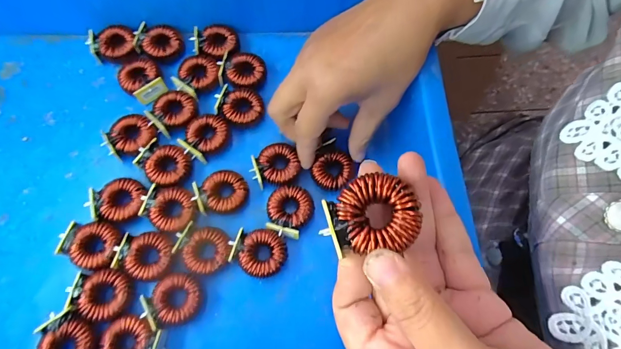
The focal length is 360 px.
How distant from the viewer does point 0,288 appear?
262 millimetres

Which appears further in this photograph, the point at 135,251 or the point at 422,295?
the point at 135,251

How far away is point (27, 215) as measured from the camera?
285 mm

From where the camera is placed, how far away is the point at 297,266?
0.28 meters

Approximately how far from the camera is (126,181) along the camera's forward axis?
28.4 cm

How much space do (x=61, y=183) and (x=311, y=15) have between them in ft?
0.87

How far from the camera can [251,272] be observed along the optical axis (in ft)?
0.85

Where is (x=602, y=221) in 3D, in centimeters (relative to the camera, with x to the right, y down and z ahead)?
(14.6, 2.4, 17.9)

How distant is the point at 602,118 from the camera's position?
7.20 inches

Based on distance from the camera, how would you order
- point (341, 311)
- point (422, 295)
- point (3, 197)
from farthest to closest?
point (3, 197) > point (341, 311) > point (422, 295)

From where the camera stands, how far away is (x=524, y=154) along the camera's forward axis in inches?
13.04

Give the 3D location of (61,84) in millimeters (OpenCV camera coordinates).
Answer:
(-231, -84, 333)

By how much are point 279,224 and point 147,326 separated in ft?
0.37

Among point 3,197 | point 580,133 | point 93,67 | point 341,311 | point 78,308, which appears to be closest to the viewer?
point 341,311

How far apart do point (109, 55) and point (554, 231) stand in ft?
1.21

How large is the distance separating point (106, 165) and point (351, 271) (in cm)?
23.7

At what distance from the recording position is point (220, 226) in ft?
0.94

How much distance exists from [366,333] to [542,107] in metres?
1.27

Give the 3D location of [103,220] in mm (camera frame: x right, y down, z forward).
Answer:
(-158, 35, 272)

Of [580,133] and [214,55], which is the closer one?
[580,133]

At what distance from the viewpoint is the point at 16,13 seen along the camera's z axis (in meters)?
0.32

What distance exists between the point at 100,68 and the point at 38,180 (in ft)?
0.38
